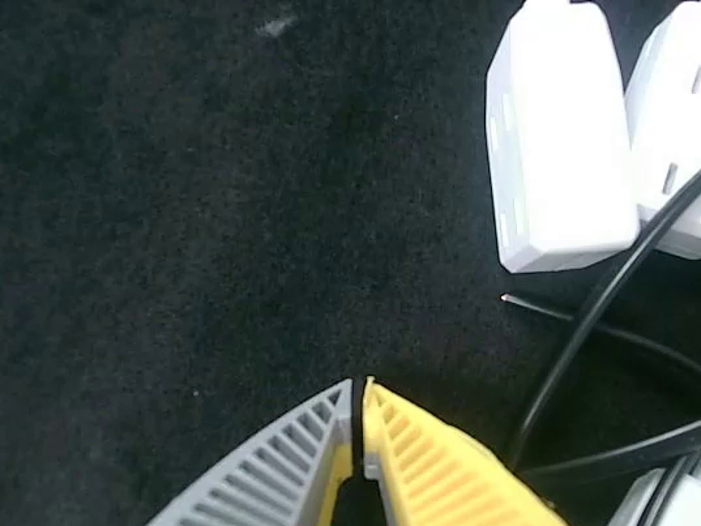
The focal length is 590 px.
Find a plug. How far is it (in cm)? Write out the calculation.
Location: (556, 133)
Endpoints: (488, 141), (625, 126)
Apparent span = sqrt((625 - 488)^2 + (141 - 126)^2) = 138 px
Physical span: about 2.7 cm
Depth = focal length * physical span / apparent span = 590 * 2.7 / 138 = 11.5 cm
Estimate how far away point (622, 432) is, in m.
0.130
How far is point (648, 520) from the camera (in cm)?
10.8
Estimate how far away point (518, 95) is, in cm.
10.8
